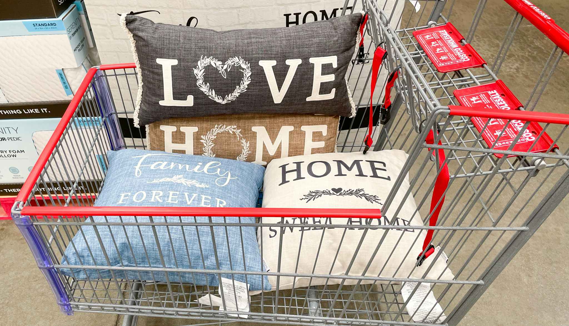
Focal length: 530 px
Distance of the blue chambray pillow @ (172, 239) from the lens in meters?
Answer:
1.25 m.
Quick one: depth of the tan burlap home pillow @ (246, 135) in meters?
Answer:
1.49 m.
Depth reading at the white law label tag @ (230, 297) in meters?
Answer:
1.32 m.
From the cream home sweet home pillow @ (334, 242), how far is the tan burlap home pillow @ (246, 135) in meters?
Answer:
0.41 m.
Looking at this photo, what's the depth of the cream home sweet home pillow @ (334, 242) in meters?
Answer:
1.30 m.
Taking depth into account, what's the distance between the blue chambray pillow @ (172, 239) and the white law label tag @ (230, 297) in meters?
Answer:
0.21 m.
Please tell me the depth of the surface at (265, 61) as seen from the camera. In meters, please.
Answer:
1.36 m.
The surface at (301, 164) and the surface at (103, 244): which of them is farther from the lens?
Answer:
The surface at (301, 164).
